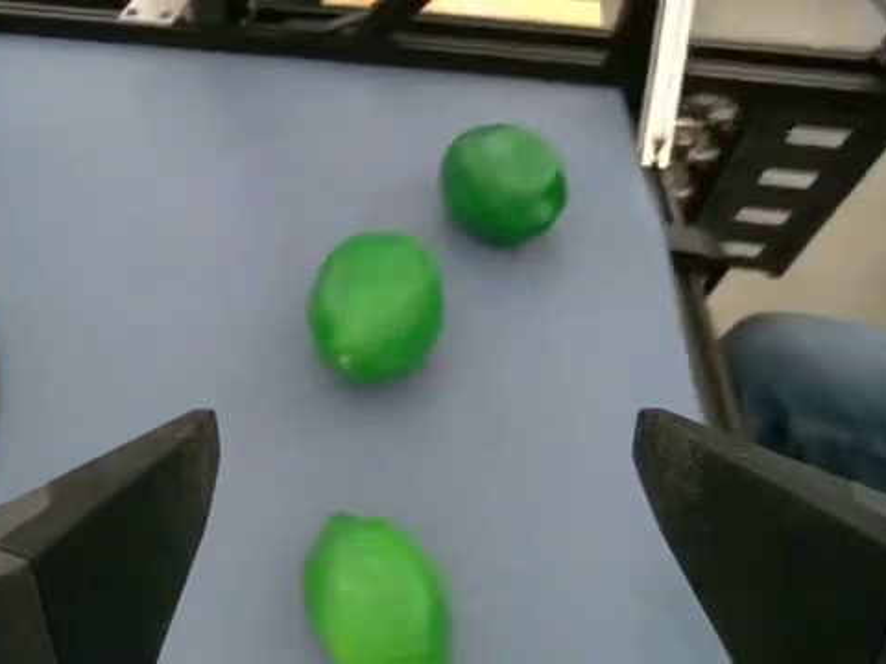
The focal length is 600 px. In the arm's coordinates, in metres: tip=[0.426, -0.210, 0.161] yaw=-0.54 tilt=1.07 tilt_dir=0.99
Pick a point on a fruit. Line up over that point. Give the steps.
Fruit: pixel (377, 609)
Where the gripper would land: (374, 629)
Offset right in the picture ~ 0.001 m
Offset up in the picture ~ 0.006 m
Picture right, in the arm's axes = (cos(yaw), sin(yaw)) = (cos(-0.54), sin(-0.54)) = (0.858, -0.514)
Picture up, in the arm's axes = (-sin(yaw), cos(yaw)) = (0.514, 0.858)
Move = offset right * picture right + offset up * picture up = 0.001 * (0.858, -0.514) + 0.006 * (0.514, 0.858) = (0.004, 0.005) m
Target = tip + move = (0.426, -0.210) + (0.004, 0.005) = (0.430, -0.205) m
Distance to move = sqrt(0.004**2 + 0.005**2) = 0.006 m
Already lined up (within 0.02 m)? 0.006 < 0.02, so yes
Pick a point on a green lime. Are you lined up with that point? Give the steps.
Green lime: pixel (504, 190)
Where the gripper would land: (374, 629)
Offset right in the picture ~ 0.076 m
Offset up in the picture ~ 0.235 m
Picture right, in the arm's axes = (cos(yaw), sin(yaw)) = (cos(-0.54), sin(-0.54)) = (0.858, -0.514)
Picture up, in the arm's axes = (-sin(yaw), cos(yaw)) = (0.514, 0.858)
Move = offset right * picture right + offset up * picture up = 0.076 * (0.858, -0.514) + 0.235 * (0.514, 0.858) = (0.186, 0.163) m
Target = tip + move = (0.426, -0.210) + (0.186, 0.163) = (0.612, -0.047) m
Distance to move = sqrt(0.186**2 + 0.163**2) = 0.247 m
Lined up (within 0.02 m)? 0.247 >= 0.02, so no
